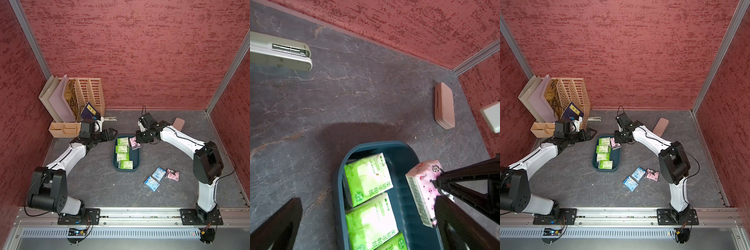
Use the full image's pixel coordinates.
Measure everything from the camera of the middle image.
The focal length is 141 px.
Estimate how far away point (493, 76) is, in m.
0.641
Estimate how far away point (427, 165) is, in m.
0.214
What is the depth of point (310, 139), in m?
0.239
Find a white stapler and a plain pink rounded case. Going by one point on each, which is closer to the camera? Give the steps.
White stapler: pixel (274, 50), depth ≈ 22.7 cm
Plain pink rounded case: pixel (444, 106), depth ≈ 47.1 cm
Depths: 22.7 < 47.1
Closer: white stapler
